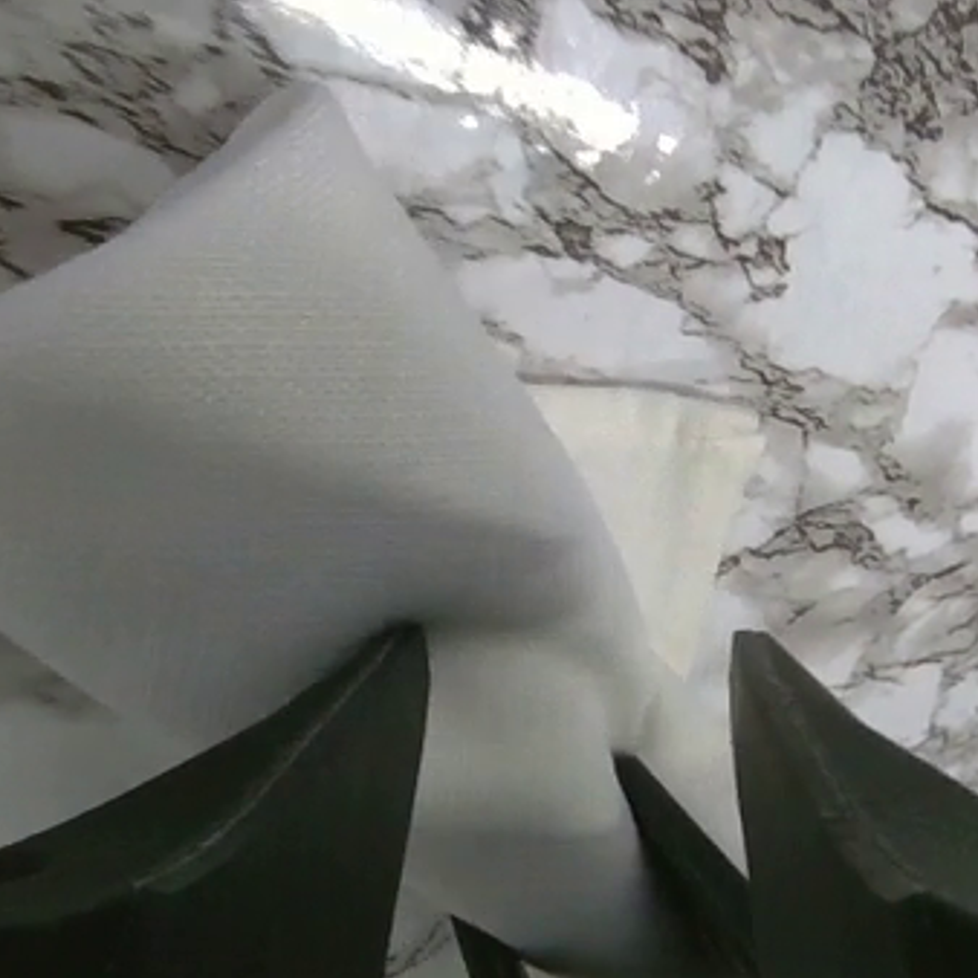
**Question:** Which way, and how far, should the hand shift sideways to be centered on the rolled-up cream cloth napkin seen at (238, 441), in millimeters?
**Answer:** 36 mm left

